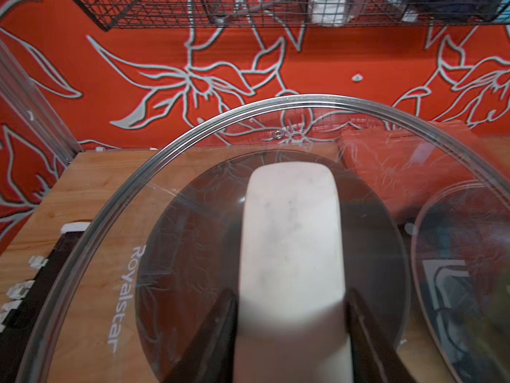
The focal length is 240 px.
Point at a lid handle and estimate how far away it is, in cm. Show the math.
Location: (290, 231)
Endpoints: (239, 274), (344, 274)
Size in pixels = 344 - 239 = 105 px
Actual size ≈ 3.8 cm
Depth = focal length · actual size / size in pixels = 240 · 3.8 / 105 = 8.7 cm
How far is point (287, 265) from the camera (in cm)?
8.8
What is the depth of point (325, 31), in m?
0.420
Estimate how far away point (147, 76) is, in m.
0.451
